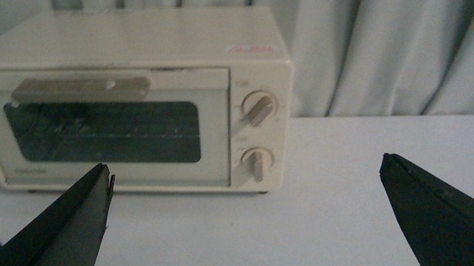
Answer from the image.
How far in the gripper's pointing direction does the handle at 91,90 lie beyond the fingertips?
20.4 centimeters
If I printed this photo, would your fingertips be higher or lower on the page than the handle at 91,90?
lower
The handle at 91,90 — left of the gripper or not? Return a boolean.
true
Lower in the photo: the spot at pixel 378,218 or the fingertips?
the spot at pixel 378,218
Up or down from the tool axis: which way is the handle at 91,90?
down
